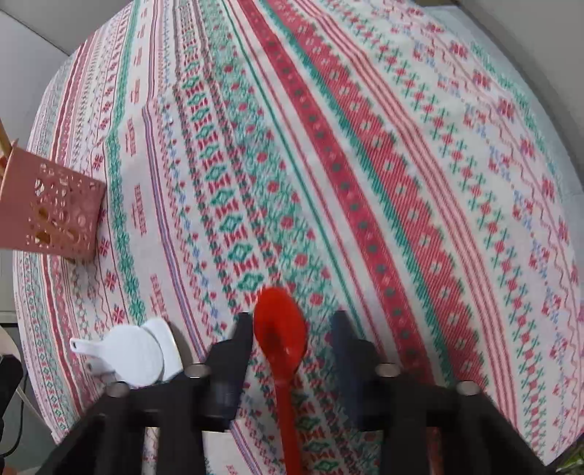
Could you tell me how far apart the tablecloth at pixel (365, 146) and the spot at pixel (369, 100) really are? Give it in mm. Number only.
34
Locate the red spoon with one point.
(281, 329)
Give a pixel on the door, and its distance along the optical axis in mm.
No door visible
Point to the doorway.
Not in frame
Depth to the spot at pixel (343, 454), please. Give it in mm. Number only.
113
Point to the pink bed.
Pink bed not found
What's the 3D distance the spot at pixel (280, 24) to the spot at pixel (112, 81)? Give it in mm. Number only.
208
